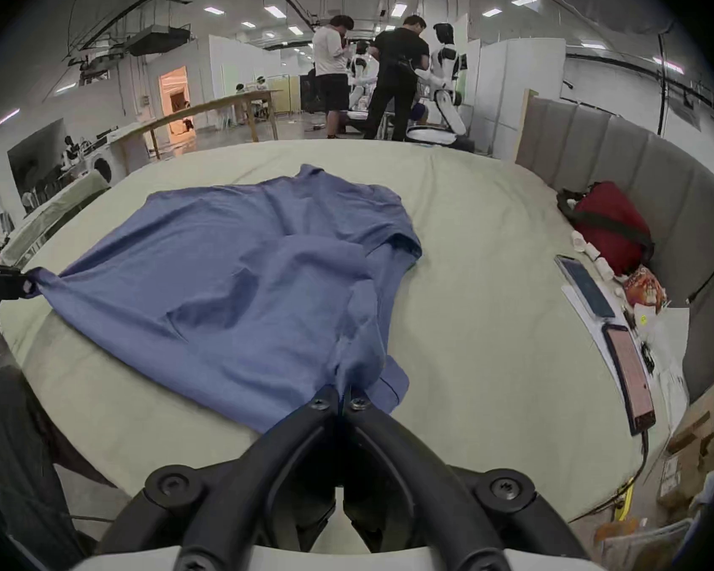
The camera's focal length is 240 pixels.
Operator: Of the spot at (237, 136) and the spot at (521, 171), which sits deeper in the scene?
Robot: spot at (237, 136)
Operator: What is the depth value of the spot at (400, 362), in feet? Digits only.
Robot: 0.7
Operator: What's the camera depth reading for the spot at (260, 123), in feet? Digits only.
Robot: 16.2
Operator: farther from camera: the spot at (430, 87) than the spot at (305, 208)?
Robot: Yes
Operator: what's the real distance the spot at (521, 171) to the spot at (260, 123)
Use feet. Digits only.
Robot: 21.1
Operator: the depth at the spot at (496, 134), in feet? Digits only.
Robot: 7.7
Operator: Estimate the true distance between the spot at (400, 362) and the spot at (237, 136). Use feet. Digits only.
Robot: 18.2
